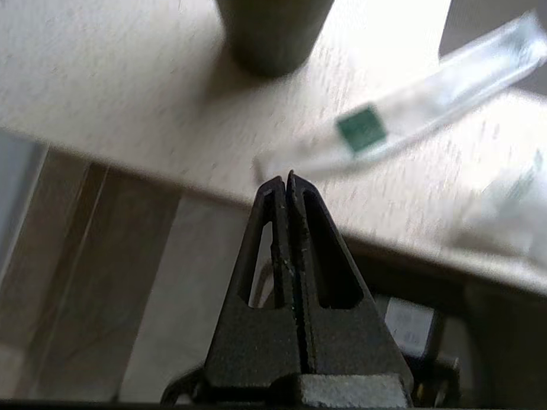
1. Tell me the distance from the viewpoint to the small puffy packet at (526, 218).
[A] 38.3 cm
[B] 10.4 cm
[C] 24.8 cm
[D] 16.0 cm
[C]
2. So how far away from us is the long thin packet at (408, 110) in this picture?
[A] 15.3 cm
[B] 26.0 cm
[B]
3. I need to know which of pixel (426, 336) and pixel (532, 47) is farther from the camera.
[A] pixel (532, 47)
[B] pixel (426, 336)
[B]
